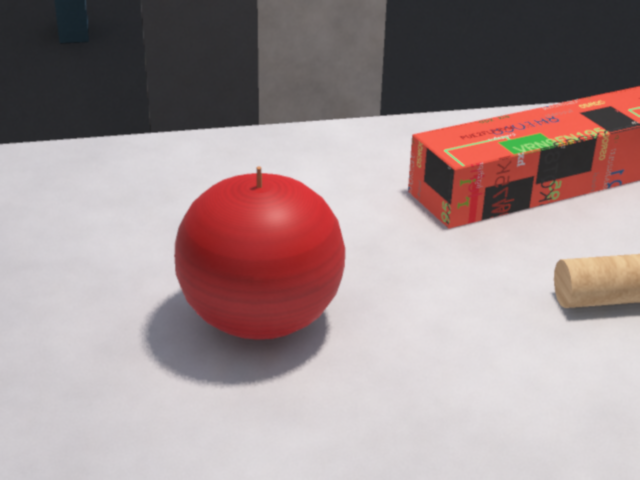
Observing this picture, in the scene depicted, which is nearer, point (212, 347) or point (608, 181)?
point (212, 347)

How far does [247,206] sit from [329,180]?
0.585ft

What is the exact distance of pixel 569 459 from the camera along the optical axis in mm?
442

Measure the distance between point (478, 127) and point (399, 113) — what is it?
2003 millimetres

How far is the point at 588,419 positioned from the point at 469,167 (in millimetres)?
171

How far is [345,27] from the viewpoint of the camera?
7.166 feet

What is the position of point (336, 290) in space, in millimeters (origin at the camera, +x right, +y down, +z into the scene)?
(8, 24, 495)

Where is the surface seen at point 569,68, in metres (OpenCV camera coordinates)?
(0.689, -0.474, 2.867)

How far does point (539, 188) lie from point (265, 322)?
0.716 ft

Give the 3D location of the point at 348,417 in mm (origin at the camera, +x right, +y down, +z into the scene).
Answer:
(13, 79, 462)

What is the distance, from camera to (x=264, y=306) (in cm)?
46.8

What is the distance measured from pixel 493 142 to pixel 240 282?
0.21 metres

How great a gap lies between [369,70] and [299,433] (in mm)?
1856

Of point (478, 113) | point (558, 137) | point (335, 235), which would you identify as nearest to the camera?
point (335, 235)

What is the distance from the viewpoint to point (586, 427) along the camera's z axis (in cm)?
45.9

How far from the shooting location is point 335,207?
0.61 meters

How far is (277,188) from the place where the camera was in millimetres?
481

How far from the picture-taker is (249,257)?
0.46 meters

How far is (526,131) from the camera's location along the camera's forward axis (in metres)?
0.62

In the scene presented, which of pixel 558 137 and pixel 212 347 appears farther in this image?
pixel 558 137

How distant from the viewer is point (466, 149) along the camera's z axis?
595 millimetres

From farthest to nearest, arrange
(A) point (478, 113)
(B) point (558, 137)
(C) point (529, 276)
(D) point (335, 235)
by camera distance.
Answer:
1. (A) point (478, 113)
2. (B) point (558, 137)
3. (C) point (529, 276)
4. (D) point (335, 235)

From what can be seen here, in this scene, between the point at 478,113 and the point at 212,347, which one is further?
the point at 478,113
